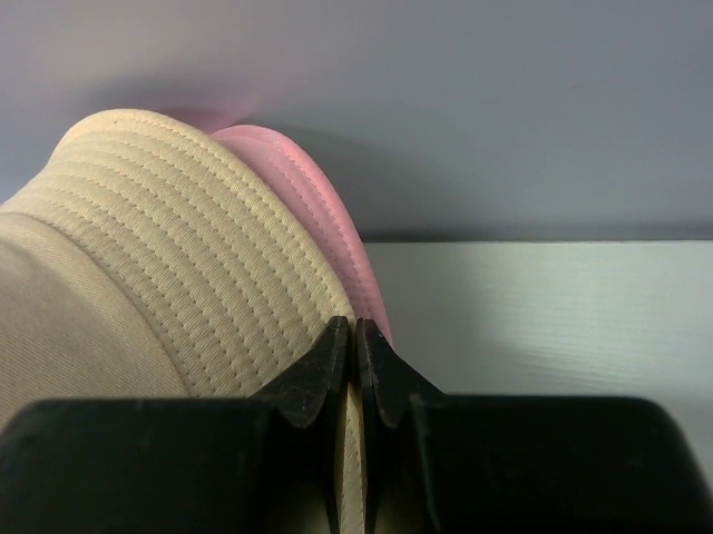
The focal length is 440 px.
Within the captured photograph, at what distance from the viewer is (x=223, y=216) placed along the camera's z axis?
0.142 meters

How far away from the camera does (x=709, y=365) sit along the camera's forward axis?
172 millimetres

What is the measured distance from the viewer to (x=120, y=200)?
0.440 ft

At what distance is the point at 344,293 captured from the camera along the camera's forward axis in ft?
0.473

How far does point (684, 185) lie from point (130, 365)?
0.626ft

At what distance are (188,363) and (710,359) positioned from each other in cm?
19.4

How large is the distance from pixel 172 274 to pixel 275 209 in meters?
0.039

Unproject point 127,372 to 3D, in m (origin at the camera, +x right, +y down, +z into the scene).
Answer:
(-0.062, 0.029, 0.120)

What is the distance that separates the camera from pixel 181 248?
0.134 metres

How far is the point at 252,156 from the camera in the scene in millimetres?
158

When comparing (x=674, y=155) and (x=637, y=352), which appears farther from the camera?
(x=637, y=352)

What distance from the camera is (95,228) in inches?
5.03

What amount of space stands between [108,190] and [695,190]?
7.88 inches

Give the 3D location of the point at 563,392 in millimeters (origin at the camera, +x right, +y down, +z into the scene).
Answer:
(94, 57, 196)

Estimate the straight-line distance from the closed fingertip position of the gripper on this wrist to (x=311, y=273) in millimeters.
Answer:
20

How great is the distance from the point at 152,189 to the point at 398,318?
0.154 metres

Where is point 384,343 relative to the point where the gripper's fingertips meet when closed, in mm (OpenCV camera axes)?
(11, 2, -33)

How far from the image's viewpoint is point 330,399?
0.265ft

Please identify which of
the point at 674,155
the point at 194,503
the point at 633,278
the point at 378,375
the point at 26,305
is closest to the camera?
the point at 194,503

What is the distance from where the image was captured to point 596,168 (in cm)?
15.6

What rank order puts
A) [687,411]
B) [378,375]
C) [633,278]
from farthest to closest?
[633,278] → [687,411] → [378,375]

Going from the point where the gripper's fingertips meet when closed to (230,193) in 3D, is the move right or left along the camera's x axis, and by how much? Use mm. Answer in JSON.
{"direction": "left", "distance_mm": 38}

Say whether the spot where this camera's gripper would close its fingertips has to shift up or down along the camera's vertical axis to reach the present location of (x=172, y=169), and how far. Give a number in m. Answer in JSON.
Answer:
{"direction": "up", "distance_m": 0.050}

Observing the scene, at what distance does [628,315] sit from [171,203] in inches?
7.50

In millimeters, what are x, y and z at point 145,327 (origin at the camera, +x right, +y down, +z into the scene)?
(-59, 18, 123)

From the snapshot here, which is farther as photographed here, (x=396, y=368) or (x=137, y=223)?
(x=137, y=223)

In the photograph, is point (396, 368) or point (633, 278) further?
point (633, 278)
